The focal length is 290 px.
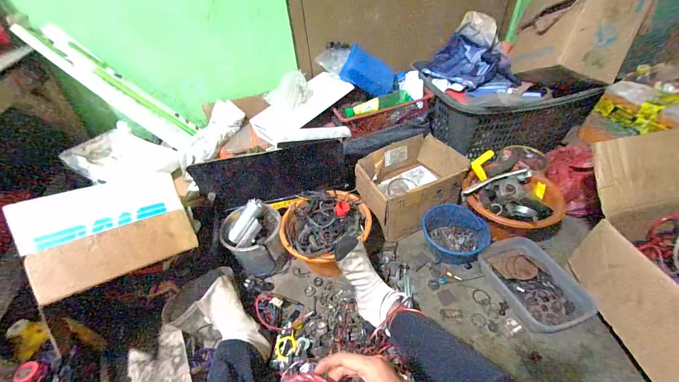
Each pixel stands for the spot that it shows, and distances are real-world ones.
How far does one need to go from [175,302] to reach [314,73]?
2.810ft

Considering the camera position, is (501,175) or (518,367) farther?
(501,175)

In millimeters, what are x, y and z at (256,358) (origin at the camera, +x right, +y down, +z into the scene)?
(-177, 357, 615)

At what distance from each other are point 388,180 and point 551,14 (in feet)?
2.305

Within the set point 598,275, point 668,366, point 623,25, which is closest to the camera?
point 668,366

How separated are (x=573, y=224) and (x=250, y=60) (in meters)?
1.159

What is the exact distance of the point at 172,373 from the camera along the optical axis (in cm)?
71.5

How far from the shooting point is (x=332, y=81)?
984 millimetres

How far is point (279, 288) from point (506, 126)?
89.8 centimetres

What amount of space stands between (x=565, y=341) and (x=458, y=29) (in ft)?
3.419

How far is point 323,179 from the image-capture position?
905mm

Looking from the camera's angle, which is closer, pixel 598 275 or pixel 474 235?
pixel 598 275

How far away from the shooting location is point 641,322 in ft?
1.980

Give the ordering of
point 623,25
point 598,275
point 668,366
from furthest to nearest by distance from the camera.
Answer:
point 623,25, point 598,275, point 668,366

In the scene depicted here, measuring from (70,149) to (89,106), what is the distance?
5.78 inches

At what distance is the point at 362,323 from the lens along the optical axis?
73.1cm

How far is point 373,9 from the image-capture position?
1.019m

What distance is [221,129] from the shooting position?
969mm

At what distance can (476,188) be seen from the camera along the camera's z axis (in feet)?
2.693

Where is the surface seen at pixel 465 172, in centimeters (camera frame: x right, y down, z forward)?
(37.2, -5.6, 85.3)

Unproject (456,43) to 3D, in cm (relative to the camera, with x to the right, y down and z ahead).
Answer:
(44.0, -55.3, 108.5)

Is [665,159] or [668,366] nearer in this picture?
[668,366]

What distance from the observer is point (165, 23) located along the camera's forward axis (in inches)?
33.45
